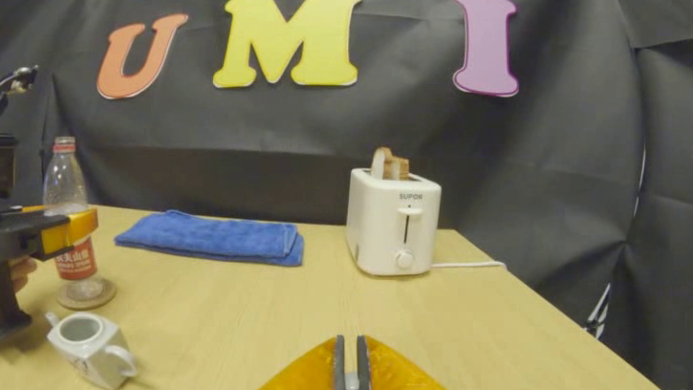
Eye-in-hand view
Say the depth of the toaster at pixel [394, 230]. No need to be exact. Reply in plain English. From where the picture was taken, the toaster at pixel [394, 230] is about 46 cm away.
Say the depth of point [612, 150]. No need to be exact. Reply in plain English. From where the picture was taken, point [612, 150] is about 53 cm away.
Say the depth of point [140, 307]. No need to be exact. Reply in plain English. From where the picture was taken, point [140, 307] is about 30 cm away.
